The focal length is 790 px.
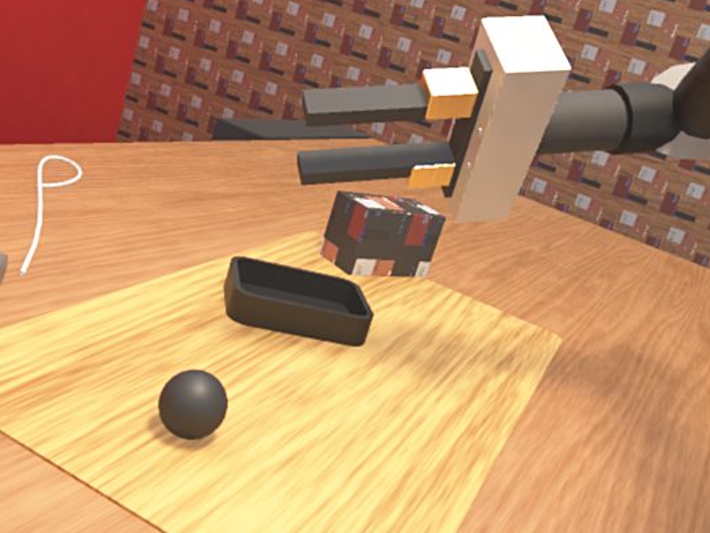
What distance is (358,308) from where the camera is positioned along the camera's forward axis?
0.74 metres

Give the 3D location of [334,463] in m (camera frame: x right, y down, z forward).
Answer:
(-0.014, 0.128, 0.519)

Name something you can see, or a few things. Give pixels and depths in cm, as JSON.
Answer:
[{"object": "tray", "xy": [300, 292], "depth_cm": 76.9}, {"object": "ball", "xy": [192, 404], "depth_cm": 47.1}, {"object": "box", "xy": [381, 235], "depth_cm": 88.0}]

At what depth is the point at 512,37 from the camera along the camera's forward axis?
510 millimetres

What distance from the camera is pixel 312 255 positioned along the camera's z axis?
90.4cm

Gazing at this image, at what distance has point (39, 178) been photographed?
0.86 m

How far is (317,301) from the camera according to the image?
768mm

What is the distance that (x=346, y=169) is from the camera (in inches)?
22.07

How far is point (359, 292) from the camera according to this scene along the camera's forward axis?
75.5 cm

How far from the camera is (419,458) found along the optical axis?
558 millimetres
